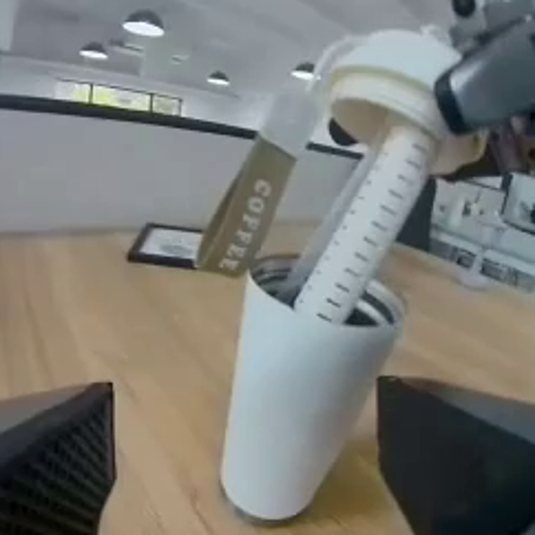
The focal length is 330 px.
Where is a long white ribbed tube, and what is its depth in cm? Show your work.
Pixel: (385, 197)
Opposite edges: (345, 212), (394, 238)
Apparent size = sqrt((394 - 345)^2 + (238 - 212)^2) = 55 px
Real size ≈ 2.3 cm
Distance from the camera = focal length * real size / apparent size = 330 * 2.3 / 55 = 13.8 cm
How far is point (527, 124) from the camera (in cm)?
15.4
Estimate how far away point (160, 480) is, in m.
0.205
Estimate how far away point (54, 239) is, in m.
0.585
